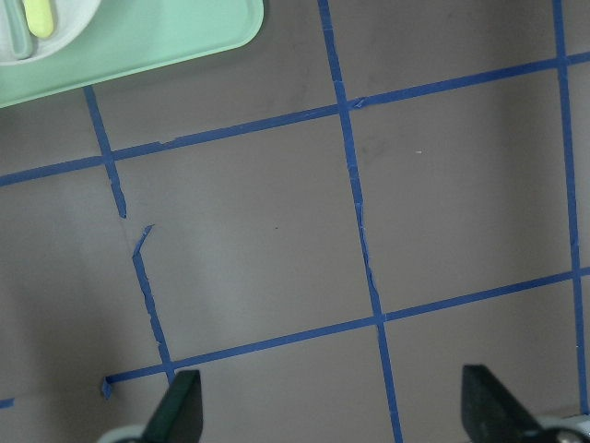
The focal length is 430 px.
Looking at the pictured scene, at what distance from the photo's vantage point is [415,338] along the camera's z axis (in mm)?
500

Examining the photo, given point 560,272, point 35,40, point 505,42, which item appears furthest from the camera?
point 560,272

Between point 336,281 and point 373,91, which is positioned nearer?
point 373,91

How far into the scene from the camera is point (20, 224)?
0.438m

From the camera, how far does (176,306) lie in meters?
0.469

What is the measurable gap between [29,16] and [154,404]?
41.8 cm

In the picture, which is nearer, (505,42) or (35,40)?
(35,40)

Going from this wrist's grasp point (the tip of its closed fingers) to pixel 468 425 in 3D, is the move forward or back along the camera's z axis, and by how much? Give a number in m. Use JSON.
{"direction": "back", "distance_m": 0.020}

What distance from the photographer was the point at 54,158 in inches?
16.81

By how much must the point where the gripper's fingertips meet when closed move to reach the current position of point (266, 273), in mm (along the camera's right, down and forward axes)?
(-45, -2, 309)

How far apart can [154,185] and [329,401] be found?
12.58 inches

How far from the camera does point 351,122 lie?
0.444 m

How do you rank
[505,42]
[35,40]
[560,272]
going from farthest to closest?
[560,272], [505,42], [35,40]

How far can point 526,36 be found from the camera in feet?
1.442

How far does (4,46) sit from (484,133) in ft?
1.593

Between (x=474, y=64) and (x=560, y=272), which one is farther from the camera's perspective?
(x=560, y=272)

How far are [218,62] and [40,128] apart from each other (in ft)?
0.617

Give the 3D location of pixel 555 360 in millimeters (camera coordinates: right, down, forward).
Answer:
(317, 168, 521)

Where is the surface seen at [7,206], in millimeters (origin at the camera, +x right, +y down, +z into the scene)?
(-293, -17, 433)

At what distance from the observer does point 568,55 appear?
447 millimetres

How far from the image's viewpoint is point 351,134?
0.446m

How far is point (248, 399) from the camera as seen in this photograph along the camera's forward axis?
498mm

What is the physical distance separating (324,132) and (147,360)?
0.317 meters

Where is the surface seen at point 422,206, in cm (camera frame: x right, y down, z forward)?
(13.8, -1.8, 46.8)

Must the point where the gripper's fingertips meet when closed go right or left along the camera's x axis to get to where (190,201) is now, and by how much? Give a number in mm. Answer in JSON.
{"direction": "left", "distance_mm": 123}

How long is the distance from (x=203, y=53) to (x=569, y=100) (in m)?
0.386

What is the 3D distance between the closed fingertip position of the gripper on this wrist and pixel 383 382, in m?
0.383
